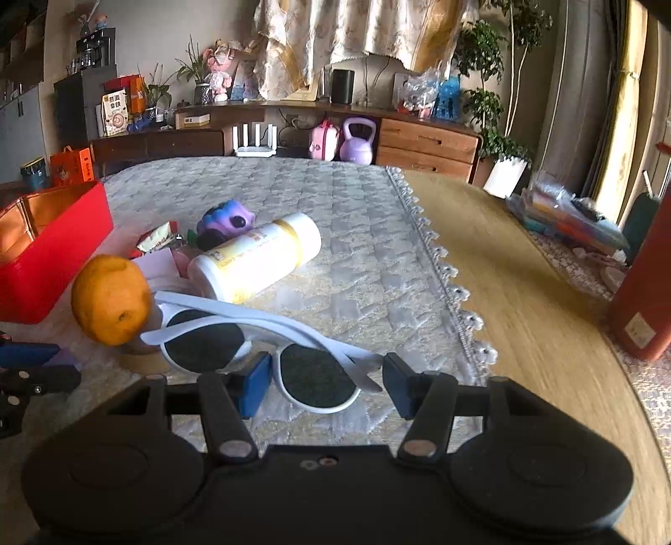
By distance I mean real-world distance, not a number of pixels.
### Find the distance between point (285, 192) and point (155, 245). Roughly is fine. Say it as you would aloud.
Two hundred ten millimetres

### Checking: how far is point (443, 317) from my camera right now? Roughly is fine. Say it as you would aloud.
Two hundred thirty-nine millimetres

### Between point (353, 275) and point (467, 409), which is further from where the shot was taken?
Point (353, 275)

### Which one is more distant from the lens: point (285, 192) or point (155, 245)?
Point (285, 192)

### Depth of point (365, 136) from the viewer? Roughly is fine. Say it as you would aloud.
One thousand four hundred ninety millimetres

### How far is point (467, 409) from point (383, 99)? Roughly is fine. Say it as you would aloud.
One thousand nine hundred millimetres

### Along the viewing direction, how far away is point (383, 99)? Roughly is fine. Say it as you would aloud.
One thousand five hundred eighty-three millimetres

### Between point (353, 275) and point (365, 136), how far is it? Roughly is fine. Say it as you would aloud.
One thousand four hundred forty-nine millimetres

